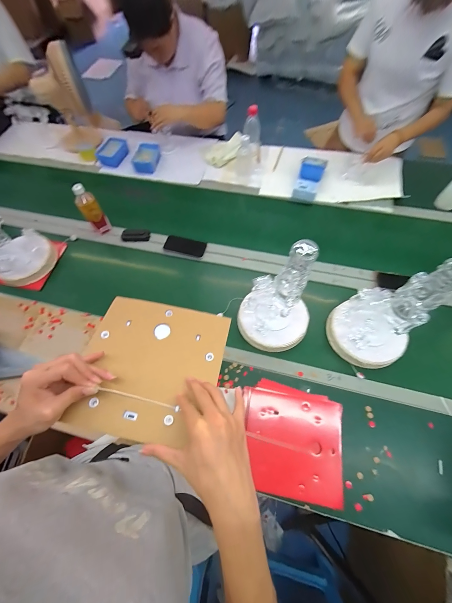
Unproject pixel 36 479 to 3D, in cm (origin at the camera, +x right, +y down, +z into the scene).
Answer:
(-21.1, 20.0, 24.6)

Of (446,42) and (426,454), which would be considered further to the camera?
(446,42)

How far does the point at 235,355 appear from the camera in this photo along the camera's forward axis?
711 millimetres

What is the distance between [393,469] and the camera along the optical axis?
0.566 meters

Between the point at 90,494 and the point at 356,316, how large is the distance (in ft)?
2.337

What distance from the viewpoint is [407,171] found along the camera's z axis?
1047 mm

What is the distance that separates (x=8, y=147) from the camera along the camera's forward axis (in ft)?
4.323

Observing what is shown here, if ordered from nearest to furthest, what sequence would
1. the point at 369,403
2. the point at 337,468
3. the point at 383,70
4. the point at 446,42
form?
the point at 337,468, the point at 369,403, the point at 446,42, the point at 383,70

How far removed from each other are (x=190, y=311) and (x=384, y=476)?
62.0cm

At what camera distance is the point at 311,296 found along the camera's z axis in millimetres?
822

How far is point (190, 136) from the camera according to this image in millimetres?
1296

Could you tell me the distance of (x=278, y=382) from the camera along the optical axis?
669mm

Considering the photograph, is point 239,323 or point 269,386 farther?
point 239,323

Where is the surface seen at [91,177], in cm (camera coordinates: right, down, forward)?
(-62.3, -56.1, 113.7)

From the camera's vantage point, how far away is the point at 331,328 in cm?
71.8

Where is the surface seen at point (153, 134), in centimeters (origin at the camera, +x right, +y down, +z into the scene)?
(-35.5, -79.7, 121.9)

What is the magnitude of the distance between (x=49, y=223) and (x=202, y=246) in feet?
2.114

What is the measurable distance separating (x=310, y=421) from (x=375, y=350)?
0.280 meters

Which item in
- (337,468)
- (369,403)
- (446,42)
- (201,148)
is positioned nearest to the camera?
(337,468)

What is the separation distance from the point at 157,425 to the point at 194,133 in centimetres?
140.7

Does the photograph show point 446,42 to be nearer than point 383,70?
Yes

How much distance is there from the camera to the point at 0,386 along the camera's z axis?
0.672 m

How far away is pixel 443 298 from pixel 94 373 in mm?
647
